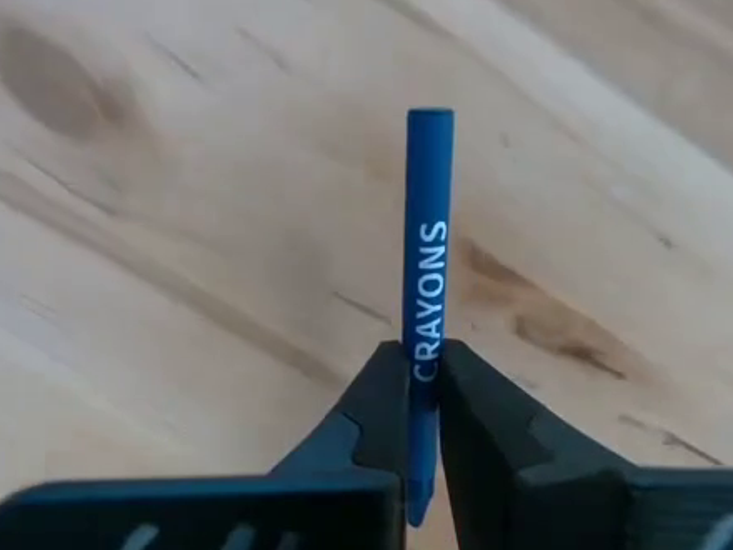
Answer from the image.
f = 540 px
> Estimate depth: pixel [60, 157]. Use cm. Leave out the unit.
12.4
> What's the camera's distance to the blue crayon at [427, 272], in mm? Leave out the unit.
94
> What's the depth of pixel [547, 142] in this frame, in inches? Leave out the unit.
4.7
